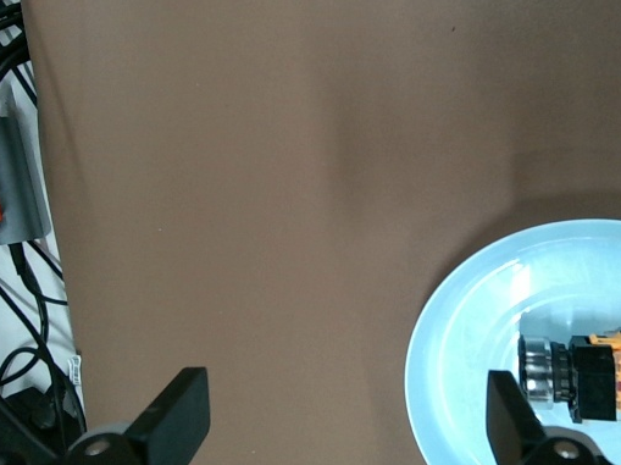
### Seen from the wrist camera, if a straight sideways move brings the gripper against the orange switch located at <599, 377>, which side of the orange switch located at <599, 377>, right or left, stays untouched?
right

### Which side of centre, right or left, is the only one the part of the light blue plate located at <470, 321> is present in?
right

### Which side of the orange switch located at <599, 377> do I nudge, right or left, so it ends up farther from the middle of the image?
left

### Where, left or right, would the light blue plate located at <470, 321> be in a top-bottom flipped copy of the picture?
right

